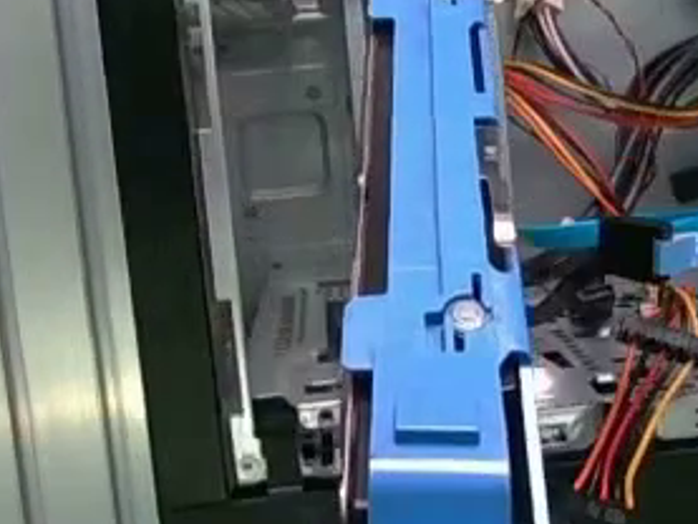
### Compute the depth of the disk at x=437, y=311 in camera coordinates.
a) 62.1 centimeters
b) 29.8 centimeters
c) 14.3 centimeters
c) 14.3 centimeters

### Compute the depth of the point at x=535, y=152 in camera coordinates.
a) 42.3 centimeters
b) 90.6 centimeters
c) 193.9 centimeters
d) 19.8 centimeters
a) 42.3 centimeters

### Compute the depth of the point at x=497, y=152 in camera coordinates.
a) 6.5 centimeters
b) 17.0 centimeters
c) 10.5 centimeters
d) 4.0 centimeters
b) 17.0 centimeters

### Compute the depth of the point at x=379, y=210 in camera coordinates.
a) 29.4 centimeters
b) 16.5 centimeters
b) 16.5 centimeters

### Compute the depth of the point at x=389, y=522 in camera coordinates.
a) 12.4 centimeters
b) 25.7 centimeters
a) 12.4 centimeters

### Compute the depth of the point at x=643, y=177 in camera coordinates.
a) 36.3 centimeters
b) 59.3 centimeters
a) 36.3 centimeters

